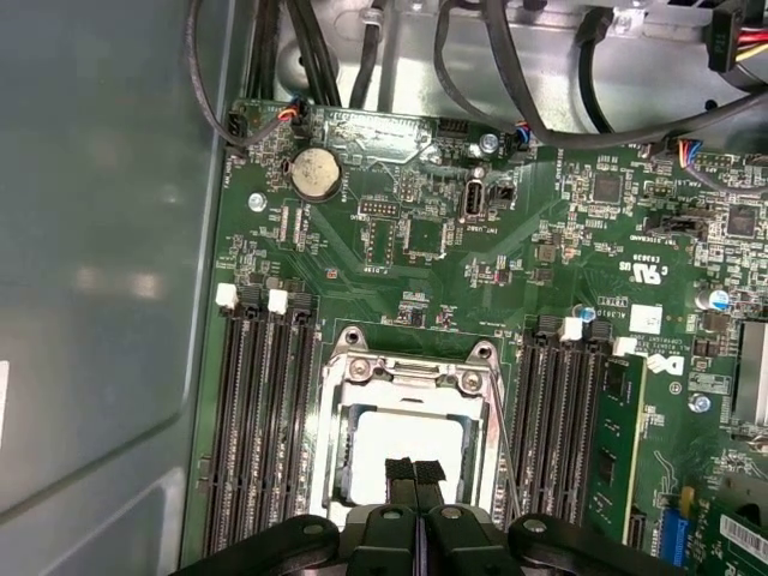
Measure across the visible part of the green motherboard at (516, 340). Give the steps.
Actual size ≈ 22.5 cm
Edges: (207, 335), (741, 345)
Apparent size = sqrt((741 - 207)^2 + (345 - 335)^2) = 534 px
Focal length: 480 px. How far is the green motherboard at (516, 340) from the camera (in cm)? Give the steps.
Distance = focal length * actual size / apparent size = 480 * 22.5 / 534 = 20.2 cm
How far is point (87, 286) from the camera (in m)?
0.124
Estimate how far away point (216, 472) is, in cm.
19.8
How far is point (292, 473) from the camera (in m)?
0.198
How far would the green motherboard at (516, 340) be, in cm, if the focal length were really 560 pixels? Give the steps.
Distance = focal length * actual size / apparent size = 560 * 22.5 / 534 = 23.6 cm
